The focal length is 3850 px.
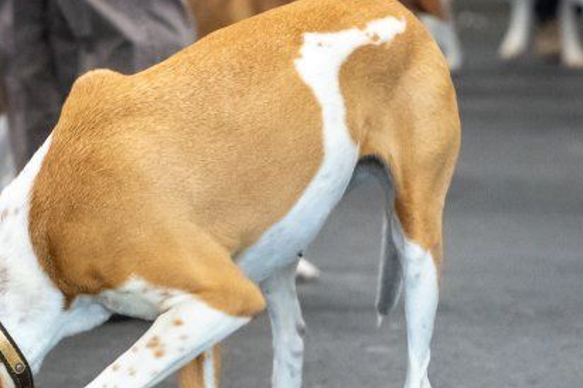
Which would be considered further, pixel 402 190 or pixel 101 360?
pixel 101 360

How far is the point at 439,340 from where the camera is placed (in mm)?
7828

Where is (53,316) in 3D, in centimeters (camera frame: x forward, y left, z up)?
(492, 31, -16)

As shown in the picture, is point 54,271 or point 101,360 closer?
point 54,271

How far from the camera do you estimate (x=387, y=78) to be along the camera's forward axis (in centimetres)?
540

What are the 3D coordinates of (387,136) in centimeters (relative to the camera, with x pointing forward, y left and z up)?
(542, -13, 8)

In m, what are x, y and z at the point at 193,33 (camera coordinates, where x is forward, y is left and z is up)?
(7.97, 0.20, 0.33)

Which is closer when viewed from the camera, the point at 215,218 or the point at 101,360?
the point at 215,218

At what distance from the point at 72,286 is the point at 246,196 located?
0.32 metres

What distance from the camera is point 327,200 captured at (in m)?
5.32

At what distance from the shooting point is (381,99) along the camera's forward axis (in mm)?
5394

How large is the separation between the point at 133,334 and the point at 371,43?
7.73 ft

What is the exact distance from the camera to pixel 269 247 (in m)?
5.23

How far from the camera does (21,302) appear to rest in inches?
193

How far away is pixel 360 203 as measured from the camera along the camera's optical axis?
11373mm

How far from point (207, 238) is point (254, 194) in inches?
7.0

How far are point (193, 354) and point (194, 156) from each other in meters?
0.29

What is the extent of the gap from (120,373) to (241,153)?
0.41m

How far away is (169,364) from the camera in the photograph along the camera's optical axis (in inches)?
190

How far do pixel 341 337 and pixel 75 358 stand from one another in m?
0.73

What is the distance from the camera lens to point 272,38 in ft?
17.6
